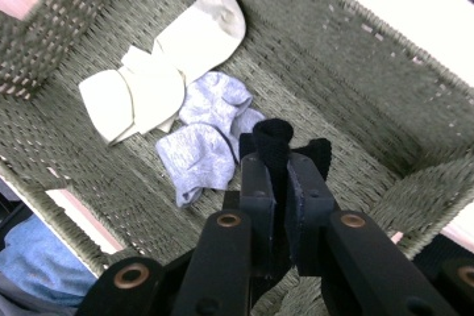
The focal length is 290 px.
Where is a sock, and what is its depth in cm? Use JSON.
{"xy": [195, 152], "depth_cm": 28.7}
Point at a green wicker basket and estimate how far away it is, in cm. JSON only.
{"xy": [337, 77], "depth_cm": 29.3}
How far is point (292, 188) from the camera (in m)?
0.09
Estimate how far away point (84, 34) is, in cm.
33.5
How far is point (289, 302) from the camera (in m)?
0.28
